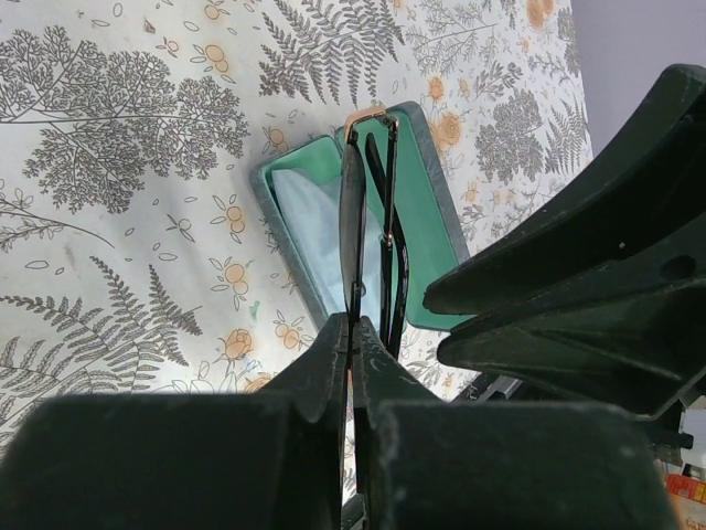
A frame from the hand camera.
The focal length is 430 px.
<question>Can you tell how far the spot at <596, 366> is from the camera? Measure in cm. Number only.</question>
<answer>15.6</answer>
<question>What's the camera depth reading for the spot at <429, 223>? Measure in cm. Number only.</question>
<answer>27.7</answer>
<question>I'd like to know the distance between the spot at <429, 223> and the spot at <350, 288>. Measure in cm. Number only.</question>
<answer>14.8</answer>
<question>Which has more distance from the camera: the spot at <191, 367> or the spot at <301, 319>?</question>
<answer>spot at <301, 319></answer>
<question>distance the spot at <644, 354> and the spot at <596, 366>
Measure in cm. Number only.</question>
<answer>1.8</answer>
